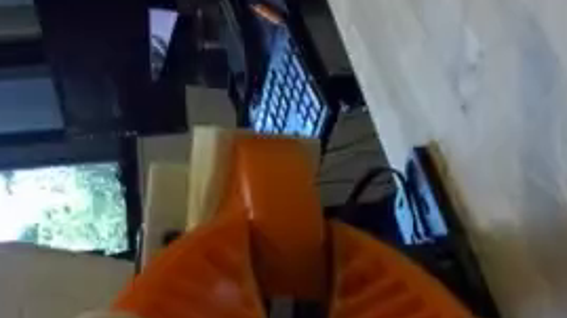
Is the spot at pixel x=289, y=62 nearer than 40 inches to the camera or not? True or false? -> true
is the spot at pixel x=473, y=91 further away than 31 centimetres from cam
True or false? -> true
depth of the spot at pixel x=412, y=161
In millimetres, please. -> 530 millimetres
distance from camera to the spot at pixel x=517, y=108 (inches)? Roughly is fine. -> 15 inches
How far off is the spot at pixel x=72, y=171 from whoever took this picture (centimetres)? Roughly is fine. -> 308 centimetres
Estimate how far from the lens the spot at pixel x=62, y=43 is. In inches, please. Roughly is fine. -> 75 inches
